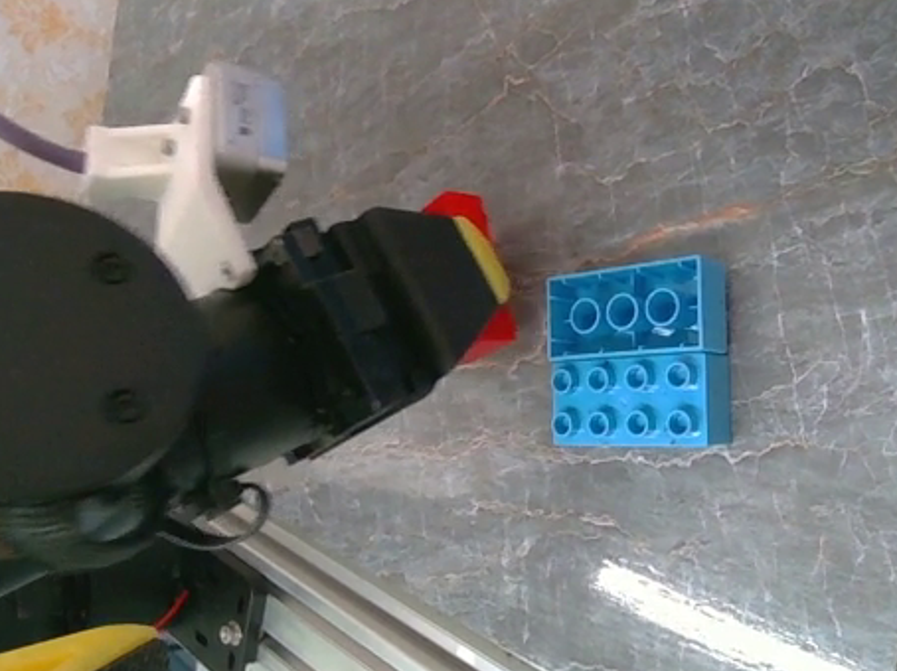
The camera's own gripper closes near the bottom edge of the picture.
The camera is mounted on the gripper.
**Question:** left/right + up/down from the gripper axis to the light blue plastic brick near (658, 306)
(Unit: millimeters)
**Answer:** right by 45mm and down by 25mm

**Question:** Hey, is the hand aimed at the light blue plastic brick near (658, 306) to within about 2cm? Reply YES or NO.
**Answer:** NO

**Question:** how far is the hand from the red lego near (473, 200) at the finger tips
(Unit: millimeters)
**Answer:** 252mm

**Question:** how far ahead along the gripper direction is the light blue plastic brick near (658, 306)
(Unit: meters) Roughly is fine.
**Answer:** 0.18m

